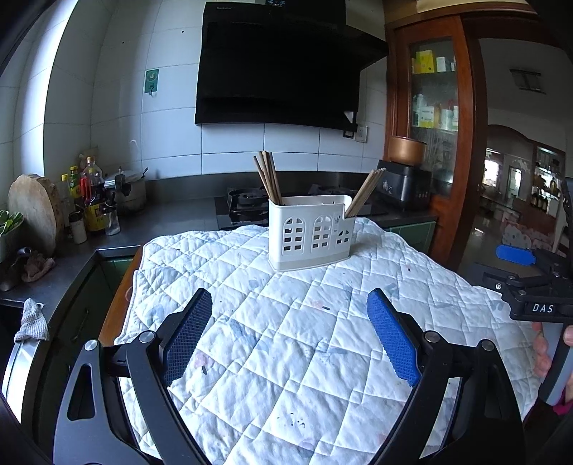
The distance from the camera to point (181, 257) is 49 cm.
The camera is separated from the white utensil holder located at (311, 231) by 45 cm.
The camera sees the quilted cloth located at (287, 340) at a depth of 29 cm.
The distance between the lens and point (417, 67) is 98 cm.
